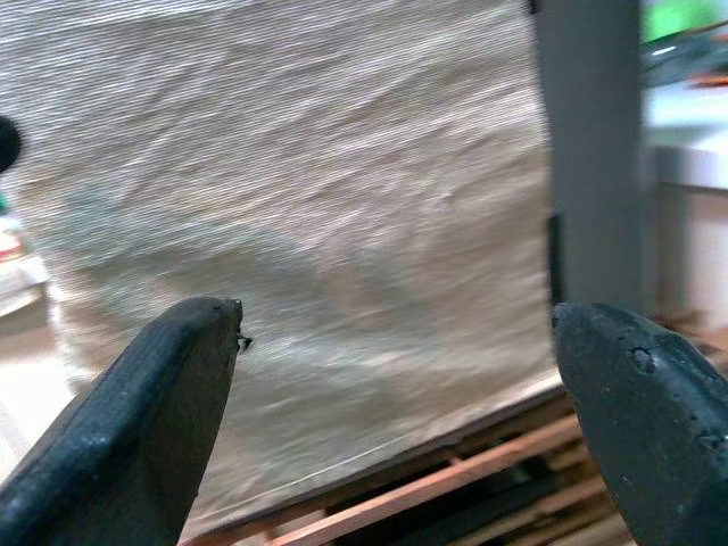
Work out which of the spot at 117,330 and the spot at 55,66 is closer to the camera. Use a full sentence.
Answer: In the depth comparison of the spot at 117,330 and the spot at 55,66, the closer one is the spot at 55,66.
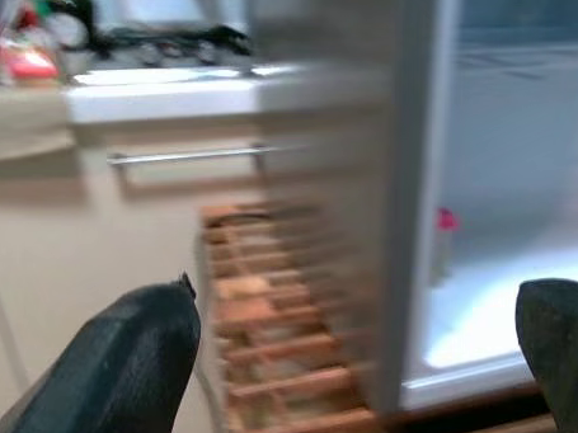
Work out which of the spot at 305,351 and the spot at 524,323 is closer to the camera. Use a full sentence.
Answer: In the depth comparison of the spot at 305,351 and the spot at 524,323, the closer one is the spot at 524,323.
